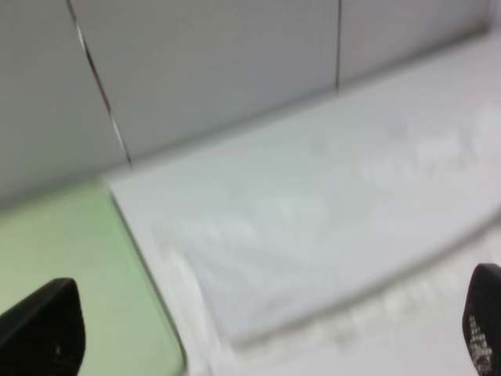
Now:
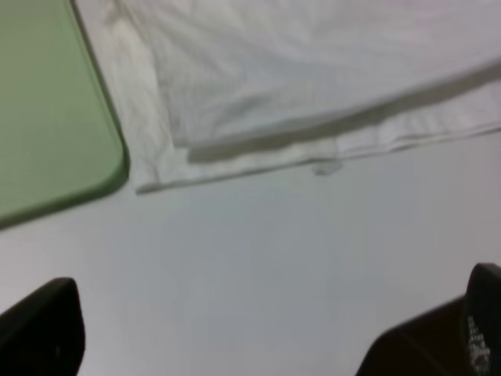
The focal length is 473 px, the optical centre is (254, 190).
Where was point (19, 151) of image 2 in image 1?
[106, 370]
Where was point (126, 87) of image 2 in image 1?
[179, 299]
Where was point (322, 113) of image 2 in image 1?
[334, 294]
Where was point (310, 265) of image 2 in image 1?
out of view
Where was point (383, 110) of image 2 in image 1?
[383, 281]
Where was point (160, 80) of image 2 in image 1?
[204, 289]
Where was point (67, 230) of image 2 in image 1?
out of view
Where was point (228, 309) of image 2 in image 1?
out of view
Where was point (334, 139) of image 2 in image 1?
[348, 315]
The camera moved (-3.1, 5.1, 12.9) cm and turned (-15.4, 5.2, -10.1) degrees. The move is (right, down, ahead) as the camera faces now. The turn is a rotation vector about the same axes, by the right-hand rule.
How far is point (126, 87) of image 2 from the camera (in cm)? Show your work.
In image 1: (179, 299)
Lens distortion: small
Without the rotation = (179, 299) rotated by (15.4, -5.2, 10.1) degrees = (129, 153)
Shift in y = 153 - 87 = 66 px
Pixels from centre = 153 - 190 = -37 px
Depth = (focal length * move down - pixels from centre * move ahead) / shift = (473 * 5.1 - (-37) * 12.9) / 66 = (2412.3 - (-477.3)) / 66 = 2889.6 / 66 = 43.8 cm
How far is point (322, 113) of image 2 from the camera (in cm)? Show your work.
In image 1: (334, 294)
Lens distortion: small
Without the rotation = (334, 294) rotated by (15.4, -5.2, 10.1) degrees = (281, 174)
Shift in y = 174 - 113 = 61 px
Pixels from centre = 174 - 190 = -16 px
Depth = (focal length * move down - pixels from centre * move ahead) / shift = (473 * 5.1 - (-16) * 12.9) / 61 = (2412.3 - (-206.4)) / 61 = 2618.7 / 61 = 42.9 cm
